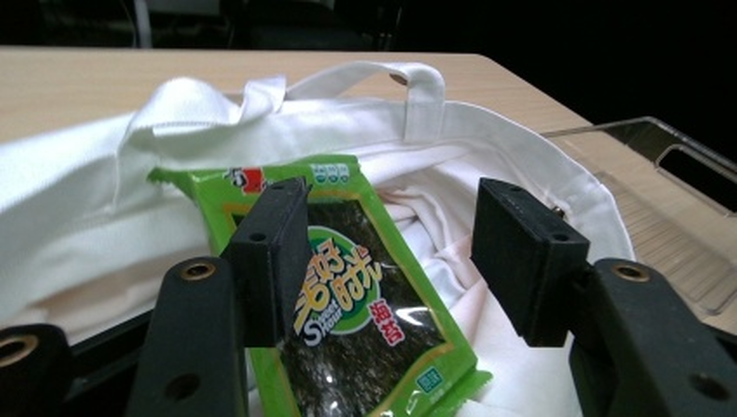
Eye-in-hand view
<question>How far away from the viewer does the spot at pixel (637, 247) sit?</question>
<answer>358 mm</answer>
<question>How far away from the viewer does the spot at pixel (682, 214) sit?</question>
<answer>424 mm</answer>
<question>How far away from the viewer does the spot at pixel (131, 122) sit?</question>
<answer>144 mm</answer>
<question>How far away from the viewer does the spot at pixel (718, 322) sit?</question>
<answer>310 mm</answer>
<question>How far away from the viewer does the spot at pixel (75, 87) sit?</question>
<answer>329 mm</answer>
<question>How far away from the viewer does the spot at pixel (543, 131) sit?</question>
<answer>505 mm</answer>
